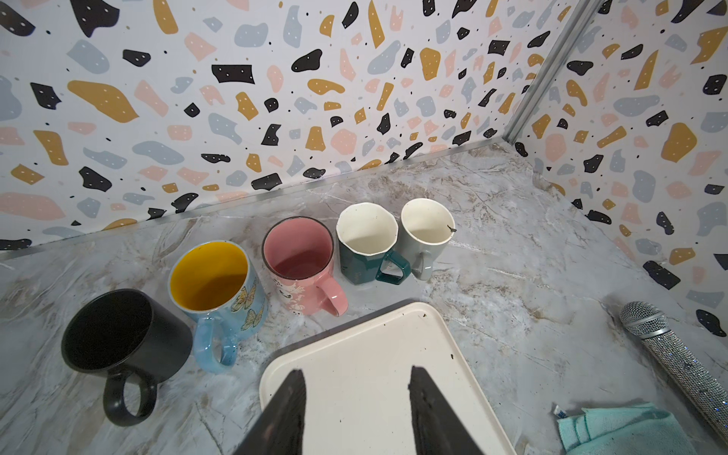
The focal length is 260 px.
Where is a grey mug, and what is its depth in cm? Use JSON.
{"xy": [428, 229], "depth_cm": 41.6}
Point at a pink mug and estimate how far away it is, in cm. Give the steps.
Location: (297, 248)
Opposite edges: (290, 217), (313, 313)
Apparent span = √((313 - 290)² + (313 - 217)²) = 99 px
True span ≈ 13.3 cm
Depth = focal length · true span / apparent span = 260 · 13.3 / 99 = 34.9 cm
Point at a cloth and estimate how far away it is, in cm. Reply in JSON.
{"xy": [633, 430], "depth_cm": 33.2}
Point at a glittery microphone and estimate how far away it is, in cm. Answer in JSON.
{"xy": [643, 319], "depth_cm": 38.8}
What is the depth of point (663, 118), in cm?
47.3
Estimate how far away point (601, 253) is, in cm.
50.6
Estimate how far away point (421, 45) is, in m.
0.447
